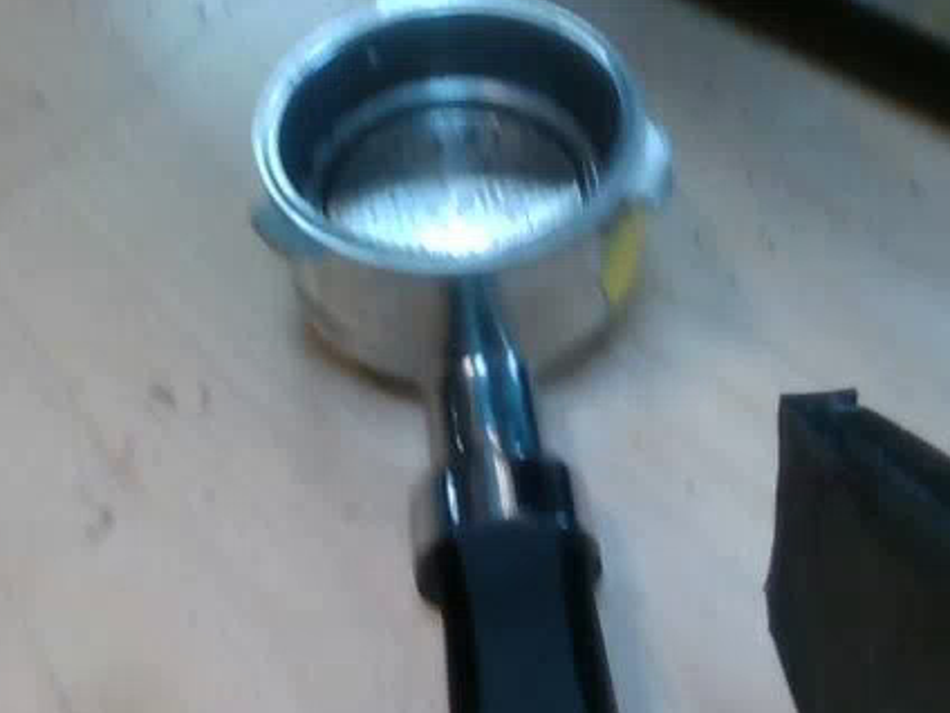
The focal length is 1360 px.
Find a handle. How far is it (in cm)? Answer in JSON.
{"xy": [509, 584], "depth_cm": 18.2}
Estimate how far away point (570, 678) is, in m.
0.173
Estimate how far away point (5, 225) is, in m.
0.252
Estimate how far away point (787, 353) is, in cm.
22.9
